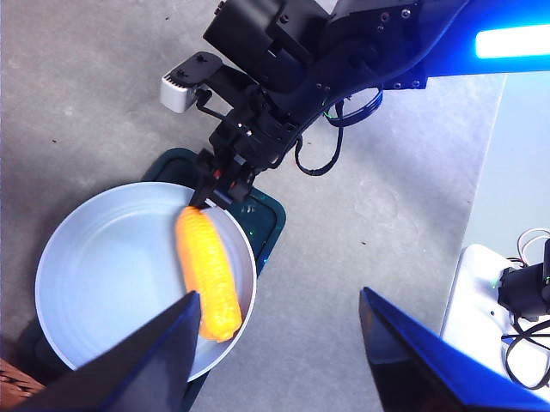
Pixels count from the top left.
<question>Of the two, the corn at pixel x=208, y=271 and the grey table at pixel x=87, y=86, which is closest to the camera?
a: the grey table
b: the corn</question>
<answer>b</answer>
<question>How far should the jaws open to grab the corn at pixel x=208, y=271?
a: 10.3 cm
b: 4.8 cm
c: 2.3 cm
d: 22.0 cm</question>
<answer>b</answer>
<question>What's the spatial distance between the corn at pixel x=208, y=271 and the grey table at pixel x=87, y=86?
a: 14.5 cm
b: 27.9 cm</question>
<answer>b</answer>
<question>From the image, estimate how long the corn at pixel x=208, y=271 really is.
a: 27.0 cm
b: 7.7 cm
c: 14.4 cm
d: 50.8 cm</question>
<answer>c</answer>
